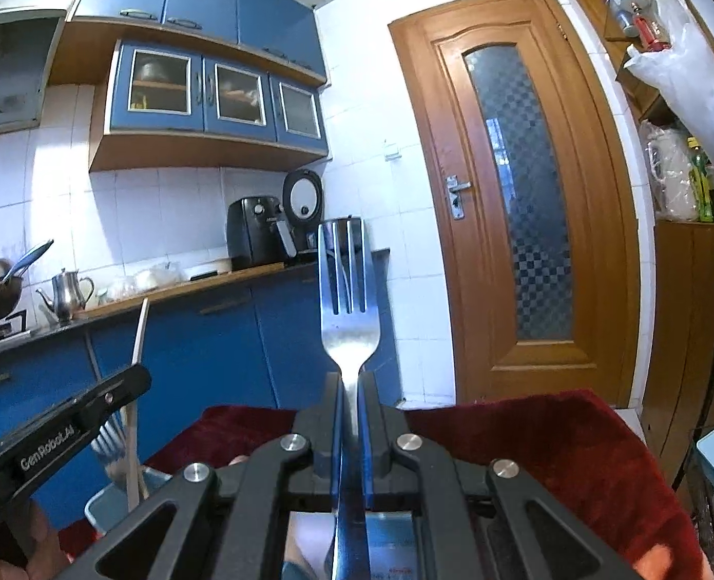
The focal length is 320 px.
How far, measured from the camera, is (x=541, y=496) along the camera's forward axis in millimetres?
53

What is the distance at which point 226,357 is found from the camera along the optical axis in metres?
0.752

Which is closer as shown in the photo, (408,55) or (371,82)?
(408,55)

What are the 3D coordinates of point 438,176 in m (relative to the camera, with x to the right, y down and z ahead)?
(0.343, -0.478, 1.241)

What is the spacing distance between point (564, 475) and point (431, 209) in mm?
1235

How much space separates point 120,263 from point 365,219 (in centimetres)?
109.9

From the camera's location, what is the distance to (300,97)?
52.57 inches

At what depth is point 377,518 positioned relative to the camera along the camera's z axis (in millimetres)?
108

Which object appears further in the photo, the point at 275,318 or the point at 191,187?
the point at 191,187

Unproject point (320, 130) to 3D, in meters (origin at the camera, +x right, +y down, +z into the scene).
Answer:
(-0.182, -0.814, 1.453)

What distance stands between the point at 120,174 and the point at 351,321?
1.275 meters

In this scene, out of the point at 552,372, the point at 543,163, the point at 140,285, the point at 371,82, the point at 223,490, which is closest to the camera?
the point at 223,490

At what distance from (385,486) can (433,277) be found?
1.354 m

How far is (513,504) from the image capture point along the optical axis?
0.171ft

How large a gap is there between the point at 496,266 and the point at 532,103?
0.709 meters

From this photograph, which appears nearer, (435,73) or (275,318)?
(275,318)

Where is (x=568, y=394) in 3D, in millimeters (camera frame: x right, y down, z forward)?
(273, 130, 321)

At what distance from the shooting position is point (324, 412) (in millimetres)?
89

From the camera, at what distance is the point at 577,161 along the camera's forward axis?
924mm

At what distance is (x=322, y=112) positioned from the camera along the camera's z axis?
1.484 m

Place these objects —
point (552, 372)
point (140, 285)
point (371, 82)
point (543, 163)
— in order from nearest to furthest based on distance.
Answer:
point (140, 285)
point (543, 163)
point (552, 372)
point (371, 82)

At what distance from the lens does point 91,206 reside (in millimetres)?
806

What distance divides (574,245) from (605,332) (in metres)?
0.381
